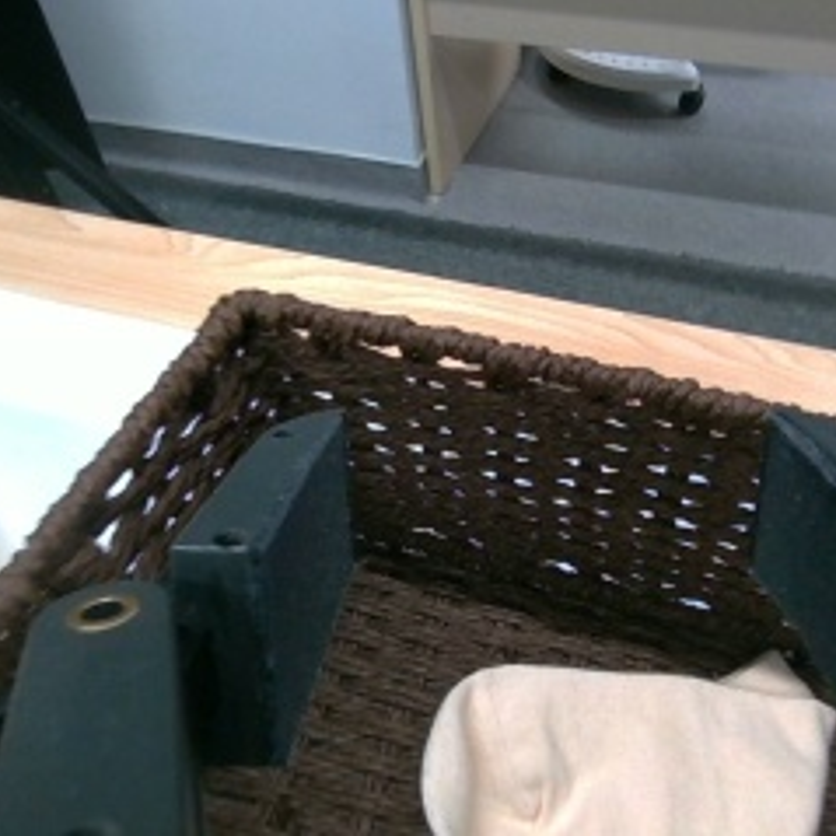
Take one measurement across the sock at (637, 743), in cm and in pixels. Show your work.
Actual span ≈ 12.1 cm
Edge pixels: (428, 743), (830, 743)
Span in the image = 830 - 428 = 402 px
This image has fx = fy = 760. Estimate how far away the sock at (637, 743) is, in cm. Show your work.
Depth = focal length × actual span / span in the image = 760 × 12.1 / 402 = 22.9 cm
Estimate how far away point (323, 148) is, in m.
1.525
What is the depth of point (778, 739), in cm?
22.9
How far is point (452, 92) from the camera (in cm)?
148.5
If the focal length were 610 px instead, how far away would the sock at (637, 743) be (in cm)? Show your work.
Depth = focal length × actual span / span in the image = 610 × 12.1 / 402 = 18.4 cm
